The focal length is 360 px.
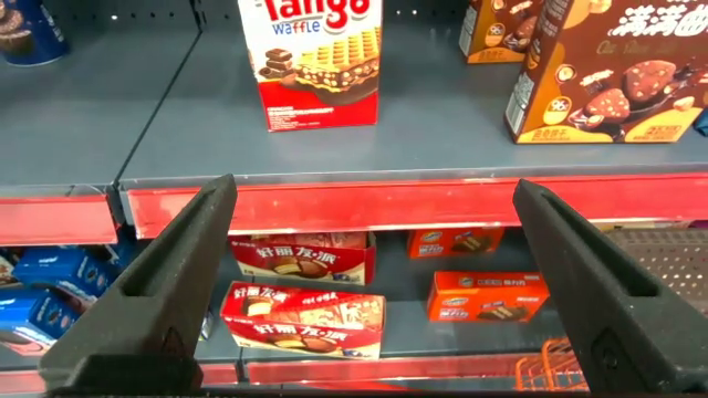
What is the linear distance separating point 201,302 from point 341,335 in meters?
0.46

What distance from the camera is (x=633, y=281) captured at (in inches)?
3.13

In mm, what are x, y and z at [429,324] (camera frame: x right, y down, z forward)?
(132, 218, 613)

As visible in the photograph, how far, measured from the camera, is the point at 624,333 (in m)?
0.07

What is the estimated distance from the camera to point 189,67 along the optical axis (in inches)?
15.24

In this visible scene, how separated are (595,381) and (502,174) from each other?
219 mm

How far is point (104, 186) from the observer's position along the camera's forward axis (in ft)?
0.89

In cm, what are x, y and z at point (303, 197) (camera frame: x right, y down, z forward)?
(-3.8, 0.0, 27.9)

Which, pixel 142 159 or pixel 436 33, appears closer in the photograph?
pixel 142 159

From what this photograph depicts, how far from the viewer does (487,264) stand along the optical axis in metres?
0.68

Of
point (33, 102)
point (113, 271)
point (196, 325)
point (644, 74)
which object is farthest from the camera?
point (113, 271)

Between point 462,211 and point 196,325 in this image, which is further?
point 462,211

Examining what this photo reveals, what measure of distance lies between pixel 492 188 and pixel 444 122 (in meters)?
0.08

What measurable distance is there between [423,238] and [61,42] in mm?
585

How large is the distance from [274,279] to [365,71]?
1.559ft

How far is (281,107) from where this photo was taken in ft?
0.97

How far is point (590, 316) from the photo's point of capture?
0.08 metres

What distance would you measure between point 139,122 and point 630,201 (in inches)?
16.65

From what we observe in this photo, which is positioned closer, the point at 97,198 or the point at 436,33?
the point at 97,198

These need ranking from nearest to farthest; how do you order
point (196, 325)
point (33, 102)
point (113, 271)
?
point (196, 325) < point (33, 102) < point (113, 271)

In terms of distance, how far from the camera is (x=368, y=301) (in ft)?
1.68

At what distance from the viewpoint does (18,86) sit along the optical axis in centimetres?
36.7

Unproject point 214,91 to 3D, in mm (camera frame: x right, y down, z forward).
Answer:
(-137, -105, 356)
